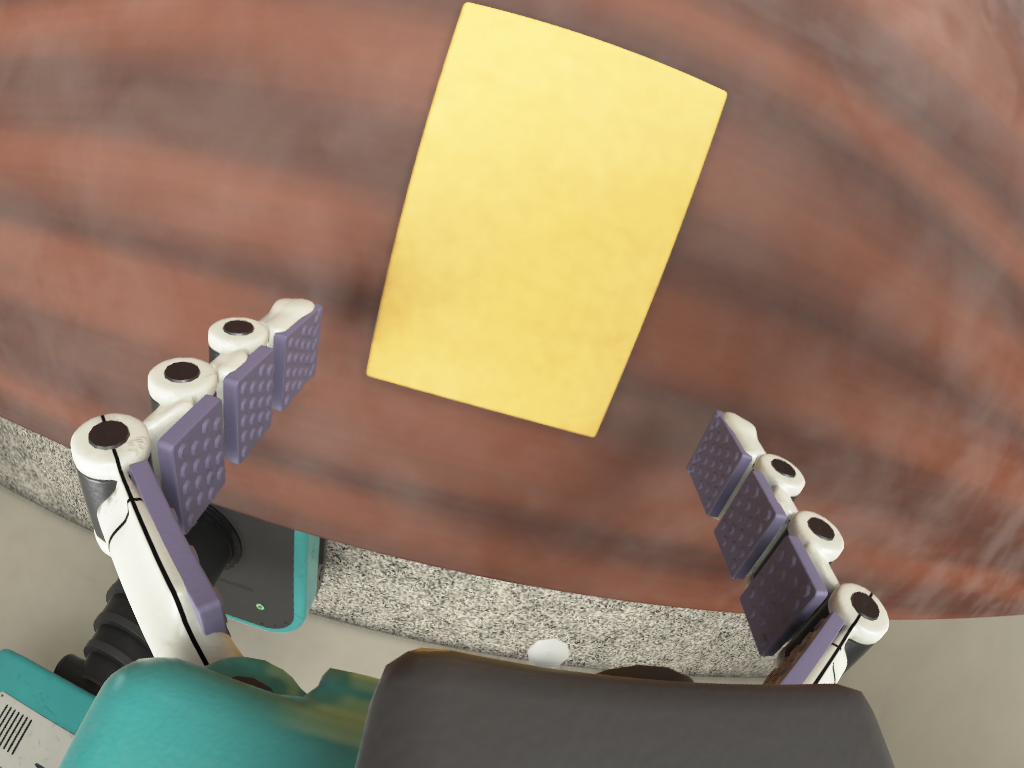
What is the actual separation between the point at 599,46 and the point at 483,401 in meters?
0.115

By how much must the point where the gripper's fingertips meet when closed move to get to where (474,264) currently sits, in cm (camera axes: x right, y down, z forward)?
(-1.2, -3.7, 0.3)

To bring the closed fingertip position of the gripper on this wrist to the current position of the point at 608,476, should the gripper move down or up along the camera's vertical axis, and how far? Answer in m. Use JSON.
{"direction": "down", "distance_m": 0.031}

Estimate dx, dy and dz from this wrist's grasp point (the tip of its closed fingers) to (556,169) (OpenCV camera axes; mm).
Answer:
(11, -63, -9)

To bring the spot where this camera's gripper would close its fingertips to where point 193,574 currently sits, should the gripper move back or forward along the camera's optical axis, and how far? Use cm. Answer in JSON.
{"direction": "back", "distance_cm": 9.2}

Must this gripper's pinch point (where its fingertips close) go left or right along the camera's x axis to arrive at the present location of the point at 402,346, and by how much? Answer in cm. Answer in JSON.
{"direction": "left", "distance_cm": 3.6}

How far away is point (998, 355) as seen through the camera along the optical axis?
16.5 cm

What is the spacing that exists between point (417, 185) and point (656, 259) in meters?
0.073

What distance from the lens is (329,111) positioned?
0.444 feet

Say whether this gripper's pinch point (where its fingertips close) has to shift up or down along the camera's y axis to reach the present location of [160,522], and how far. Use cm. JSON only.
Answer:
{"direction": "down", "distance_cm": 1.8}

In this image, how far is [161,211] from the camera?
0.479 feet

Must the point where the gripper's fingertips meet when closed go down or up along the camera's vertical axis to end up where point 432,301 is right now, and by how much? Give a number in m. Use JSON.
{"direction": "up", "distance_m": 0.027}

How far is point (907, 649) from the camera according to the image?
1076mm

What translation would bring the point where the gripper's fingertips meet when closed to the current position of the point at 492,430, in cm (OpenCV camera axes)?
(-0.8, 1.4, 3.0)

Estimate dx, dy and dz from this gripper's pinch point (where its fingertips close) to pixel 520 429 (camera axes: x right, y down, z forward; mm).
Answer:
(2, 13, 30)

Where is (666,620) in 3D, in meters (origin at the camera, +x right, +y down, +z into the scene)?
(0.433, 0.663, 1.343)

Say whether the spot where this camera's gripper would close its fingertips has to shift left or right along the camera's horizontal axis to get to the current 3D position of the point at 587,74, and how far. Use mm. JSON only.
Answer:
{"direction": "right", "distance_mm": 20}

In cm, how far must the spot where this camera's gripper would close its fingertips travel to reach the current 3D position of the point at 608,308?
3.9

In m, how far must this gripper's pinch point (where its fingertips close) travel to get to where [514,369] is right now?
0.019

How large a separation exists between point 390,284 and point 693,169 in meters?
0.097
